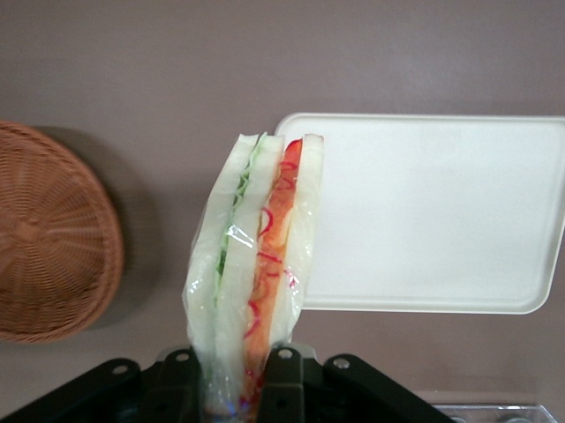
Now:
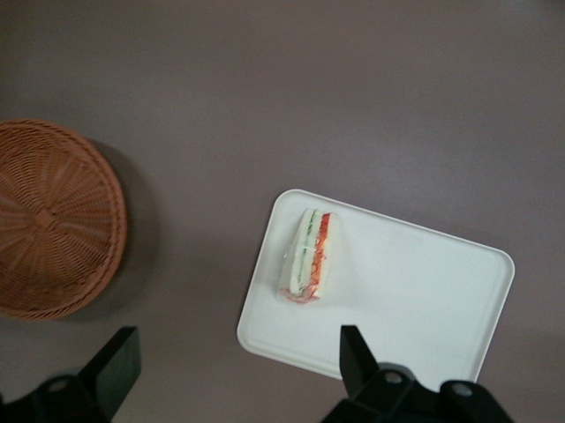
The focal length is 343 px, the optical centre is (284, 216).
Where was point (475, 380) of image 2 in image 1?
[551, 273]
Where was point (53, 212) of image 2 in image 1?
[33, 222]
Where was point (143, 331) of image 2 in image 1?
[176, 317]
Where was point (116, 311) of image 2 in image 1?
[141, 305]
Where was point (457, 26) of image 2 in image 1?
out of view
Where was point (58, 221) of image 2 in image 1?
[43, 230]
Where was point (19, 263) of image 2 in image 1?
[23, 285]
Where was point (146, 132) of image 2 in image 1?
[99, 98]
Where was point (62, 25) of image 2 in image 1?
out of view
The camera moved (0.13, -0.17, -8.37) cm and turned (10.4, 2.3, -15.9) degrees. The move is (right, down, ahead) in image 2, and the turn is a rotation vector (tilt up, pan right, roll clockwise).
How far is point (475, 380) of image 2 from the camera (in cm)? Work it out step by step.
Same point in image 1: (551, 273)
Lens distortion: small
Corrected for the turn = (551, 273) rotated by (-10.4, -2.3, 15.9) degrees = (511, 410)
Shift in x = 511 − 475 = 36 px
Pixels from centre = 511 − 284 = 227 px
Depth = (focal length × move right − pixels from centre × move ahead) ÷ shift = (343 × 0.13 − 227 × (-8.37)) ÷ 36 = (44.59 − (-1899.99)) ÷ 36 = 1944.58 ÷ 36 = 54.0 cm
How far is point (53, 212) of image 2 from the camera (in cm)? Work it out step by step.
Same point in image 1: (33, 222)
Lens distortion: small
Corrected for the turn = (33, 222) rotated by (-10.4, -2.3, 15.9) degrees = (11, 211)
Shift in x = 11 − 53 = -42 px
Pixels from centre = 11 − 284 = -273 px
Depth = (focal length × move right − pixels from centre × move ahead) ÷ shift = (343 × 0.13 − (-273) × (-8.37)) ÷ (-42) = (44.59 − 2285.01) ÷ (-42) = -2240.42 ÷ (-42) = 53.3 cm
